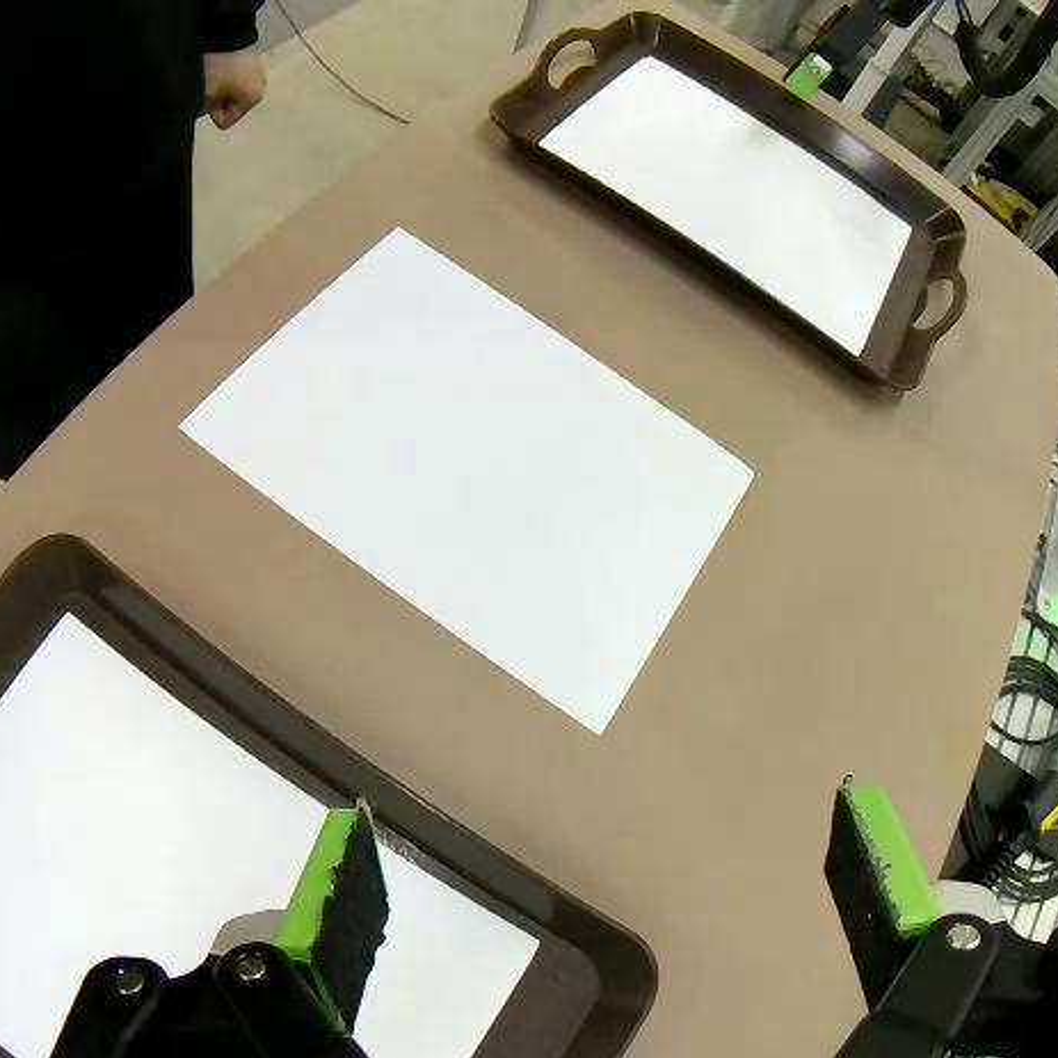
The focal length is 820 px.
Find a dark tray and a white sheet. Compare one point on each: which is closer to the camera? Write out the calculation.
Dark tray: at (579, 1004), depth ≈ 38.1 cm
White sheet: at (474, 458), depth ≈ 48.5 cm
Depths: 38.1 < 48.5
Closer: dark tray
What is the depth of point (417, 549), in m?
0.454
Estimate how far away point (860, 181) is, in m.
0.701
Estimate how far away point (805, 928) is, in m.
0.433
